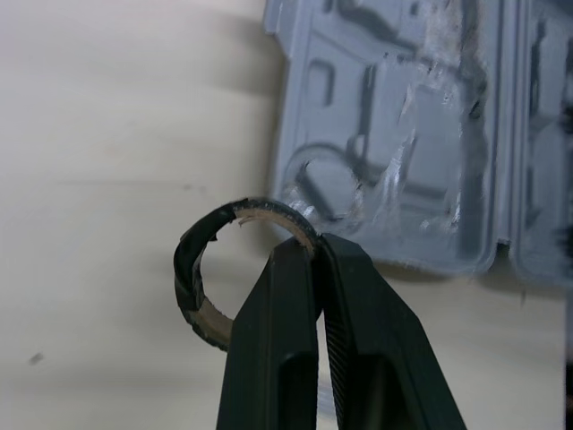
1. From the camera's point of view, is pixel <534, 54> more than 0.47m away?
No.
